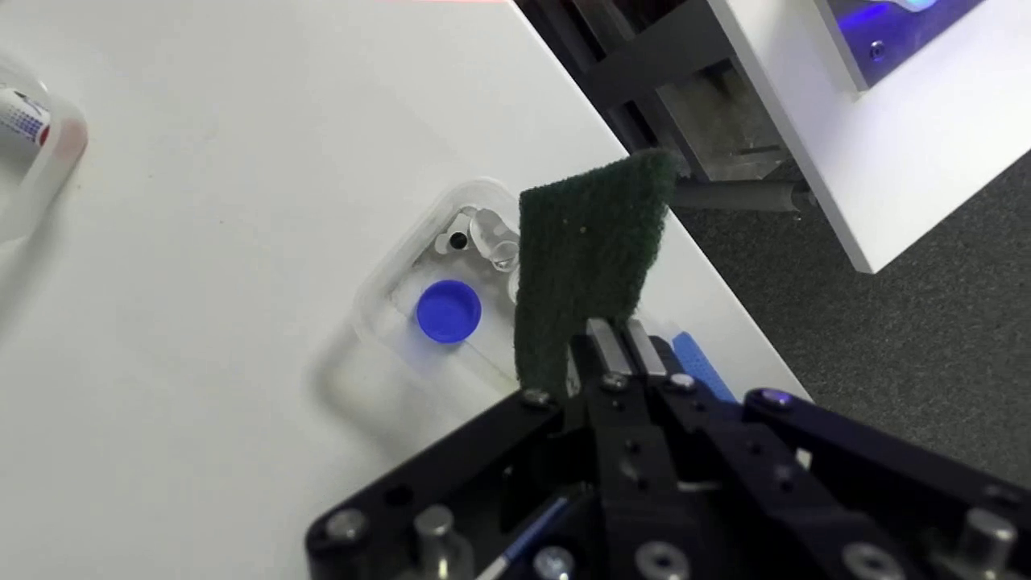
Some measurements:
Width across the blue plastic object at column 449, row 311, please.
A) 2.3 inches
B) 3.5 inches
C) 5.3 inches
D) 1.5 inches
D)
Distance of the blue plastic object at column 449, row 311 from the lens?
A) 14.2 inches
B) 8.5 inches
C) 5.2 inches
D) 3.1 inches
A)
